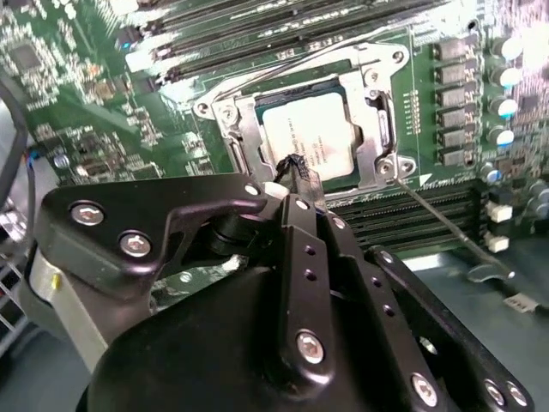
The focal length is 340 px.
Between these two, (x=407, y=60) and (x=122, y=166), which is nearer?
(x=407, y=60)

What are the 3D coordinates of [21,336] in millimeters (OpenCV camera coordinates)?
(-184, 97, 244)

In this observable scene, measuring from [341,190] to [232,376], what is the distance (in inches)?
5.50

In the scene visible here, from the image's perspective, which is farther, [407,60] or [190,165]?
[190,165]

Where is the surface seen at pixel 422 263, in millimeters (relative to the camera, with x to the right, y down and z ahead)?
(93, 37, 211)

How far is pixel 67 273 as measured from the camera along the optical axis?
0.071 m

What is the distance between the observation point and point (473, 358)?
3.51 inches

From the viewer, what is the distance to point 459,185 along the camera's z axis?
0.183 m

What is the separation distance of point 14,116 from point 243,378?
0.575 ft

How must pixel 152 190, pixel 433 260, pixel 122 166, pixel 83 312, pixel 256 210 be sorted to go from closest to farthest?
pixel 83 312 < pixel 152 190 < pixel 256 210 < pixel 122 166 < pixel 433 260

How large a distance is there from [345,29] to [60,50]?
0.133 metres

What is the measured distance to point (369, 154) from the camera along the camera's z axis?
0.165m

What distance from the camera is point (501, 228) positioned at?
17.8cm

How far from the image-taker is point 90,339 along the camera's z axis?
66mm

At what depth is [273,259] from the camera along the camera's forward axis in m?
0.098

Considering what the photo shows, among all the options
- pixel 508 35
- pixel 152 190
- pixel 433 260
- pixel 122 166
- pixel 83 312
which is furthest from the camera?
pixel 433 260

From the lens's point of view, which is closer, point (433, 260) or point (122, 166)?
point (122, 166)

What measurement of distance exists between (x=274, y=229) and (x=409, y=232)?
116 mm

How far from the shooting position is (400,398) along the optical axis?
63mm

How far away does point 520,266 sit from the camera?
0.614 feet

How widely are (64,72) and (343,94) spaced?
13.5cm

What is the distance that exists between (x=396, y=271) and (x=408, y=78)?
95 millimetres

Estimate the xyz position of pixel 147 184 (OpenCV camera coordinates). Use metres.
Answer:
(-0.034, -0.005, 0.092)
